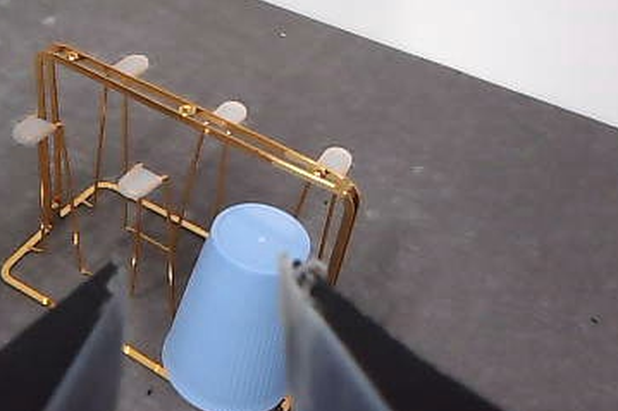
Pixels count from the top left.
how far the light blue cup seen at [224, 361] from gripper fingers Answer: 0.316 metres.
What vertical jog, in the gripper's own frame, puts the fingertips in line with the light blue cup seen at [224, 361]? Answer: 0.204 metres down.
